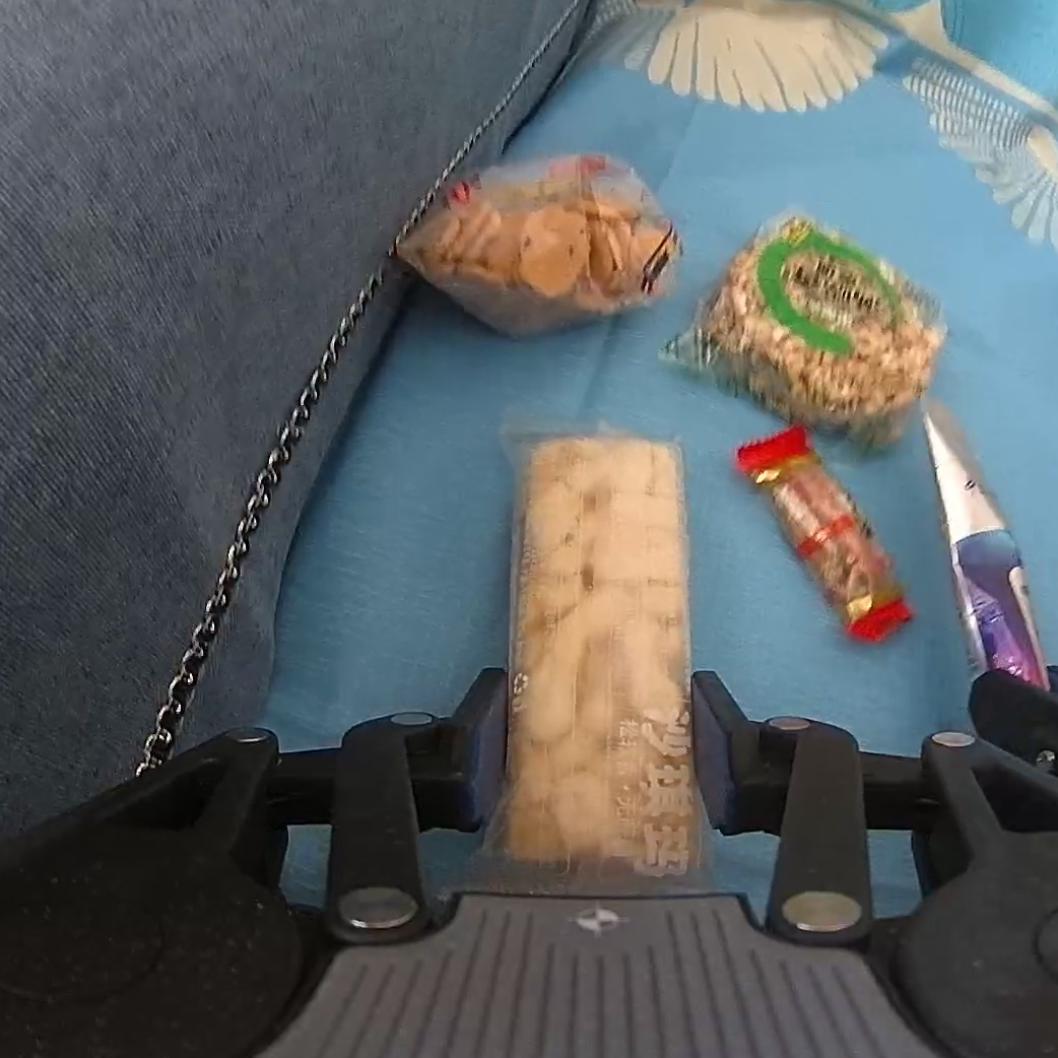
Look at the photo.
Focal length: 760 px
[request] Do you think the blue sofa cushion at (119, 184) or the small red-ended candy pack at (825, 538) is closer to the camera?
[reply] The blue sofa cushion, I think.
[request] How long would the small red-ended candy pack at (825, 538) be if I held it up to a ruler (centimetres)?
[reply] I make the small red-ended candy pack at (825, 538) about 7.2 cm.
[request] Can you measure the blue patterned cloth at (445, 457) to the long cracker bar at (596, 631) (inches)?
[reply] approx 3.5 in
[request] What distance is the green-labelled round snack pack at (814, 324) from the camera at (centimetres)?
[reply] Around 23.9 cm.
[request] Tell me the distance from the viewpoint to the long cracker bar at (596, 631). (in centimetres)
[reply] Roughly 15.1 cm.
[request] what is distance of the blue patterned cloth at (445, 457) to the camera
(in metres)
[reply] Depth: 0.218 m.
